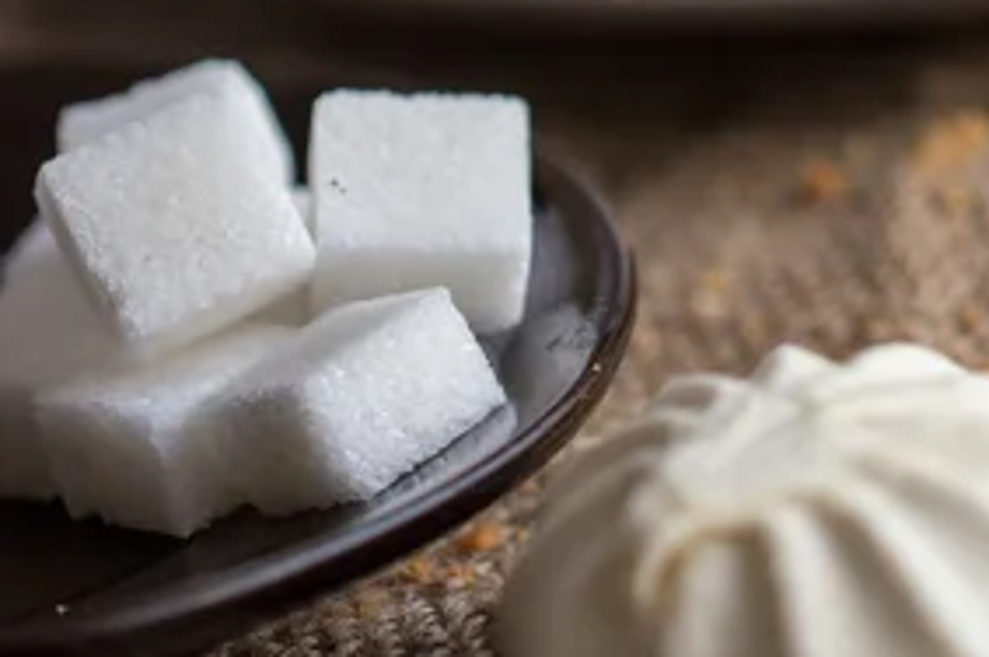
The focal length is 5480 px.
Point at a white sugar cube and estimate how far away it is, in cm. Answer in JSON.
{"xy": [179, 221], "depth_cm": 35.7}
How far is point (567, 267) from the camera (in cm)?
37.2
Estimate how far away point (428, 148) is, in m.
0.37
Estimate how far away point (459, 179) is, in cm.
36.7
